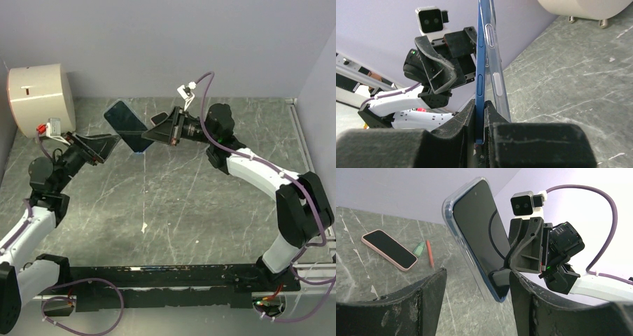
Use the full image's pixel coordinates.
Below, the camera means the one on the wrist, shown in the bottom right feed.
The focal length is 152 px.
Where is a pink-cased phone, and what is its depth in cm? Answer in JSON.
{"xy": [388, 249], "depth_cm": 44.3}
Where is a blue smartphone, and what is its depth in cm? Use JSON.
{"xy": [479, 227], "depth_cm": 15.6}
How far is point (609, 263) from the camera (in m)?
0.68
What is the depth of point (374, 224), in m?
0.48
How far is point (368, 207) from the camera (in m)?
0.49
